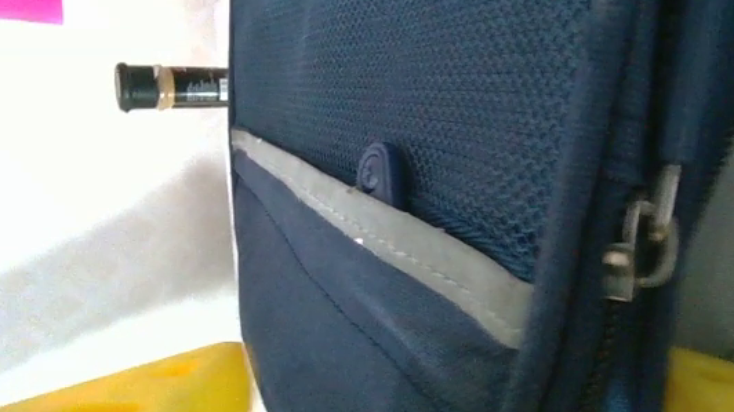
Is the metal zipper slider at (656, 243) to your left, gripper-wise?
Nope.
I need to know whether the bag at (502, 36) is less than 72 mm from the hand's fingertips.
Yep.
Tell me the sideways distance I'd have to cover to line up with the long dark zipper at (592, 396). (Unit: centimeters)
right: 1.9
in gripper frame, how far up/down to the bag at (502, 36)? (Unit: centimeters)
up: 5.6
